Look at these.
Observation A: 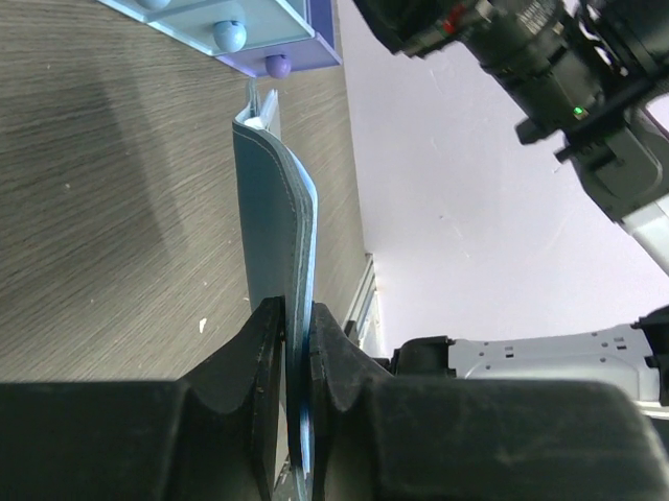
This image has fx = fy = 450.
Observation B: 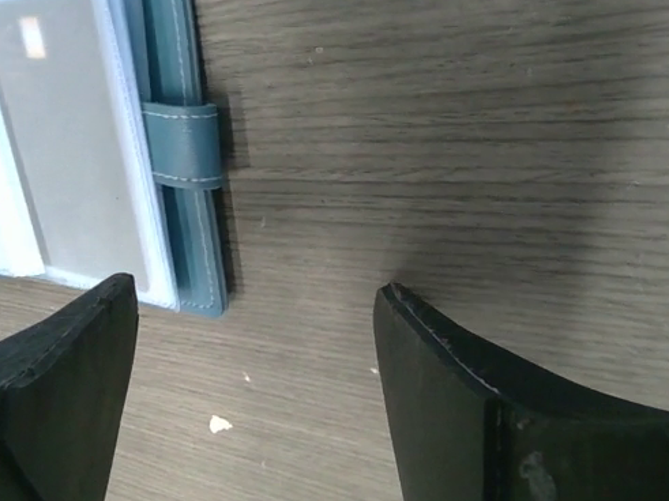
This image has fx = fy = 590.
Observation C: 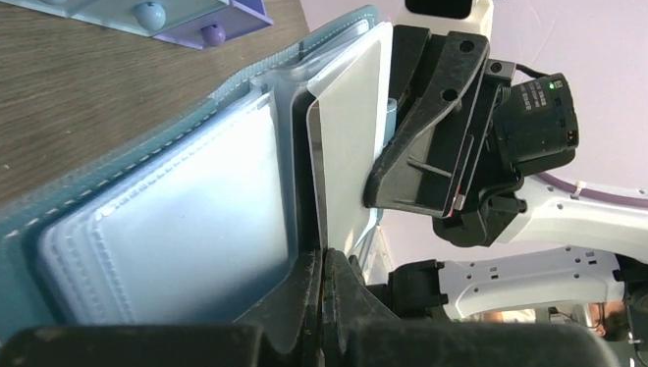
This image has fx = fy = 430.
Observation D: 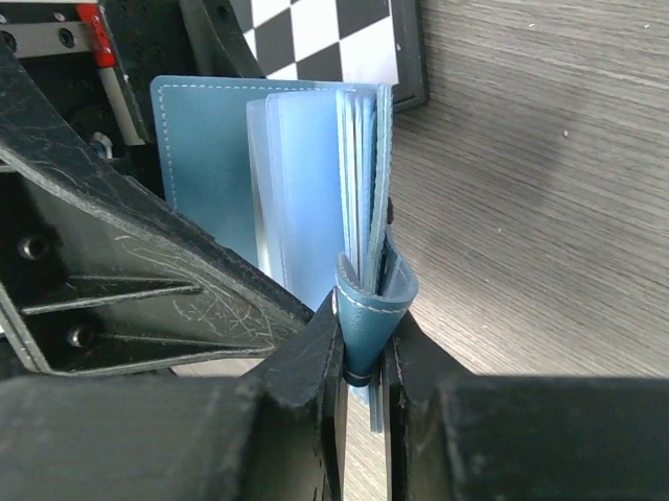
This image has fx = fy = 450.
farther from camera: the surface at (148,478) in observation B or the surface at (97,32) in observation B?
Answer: Looks like the surface at (148,478) in observation B.
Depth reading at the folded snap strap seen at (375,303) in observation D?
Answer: Maybe 9.5 cm.
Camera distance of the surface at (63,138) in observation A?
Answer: Maybe 18.6 cm.
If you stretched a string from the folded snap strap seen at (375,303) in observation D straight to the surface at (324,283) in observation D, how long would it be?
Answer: About 5.3 cm, straight-line.
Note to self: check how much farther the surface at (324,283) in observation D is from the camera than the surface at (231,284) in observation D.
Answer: Estimated 2.8 cm.
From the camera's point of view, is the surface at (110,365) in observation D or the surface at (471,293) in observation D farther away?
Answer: Looks like the surface at (471,293) in observation D.
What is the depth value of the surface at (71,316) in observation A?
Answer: Its depth is about 18.8 cm.
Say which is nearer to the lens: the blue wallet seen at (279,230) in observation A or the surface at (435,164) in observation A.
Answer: The blue wallet seen at (279,230) in observation A is the nearer one.
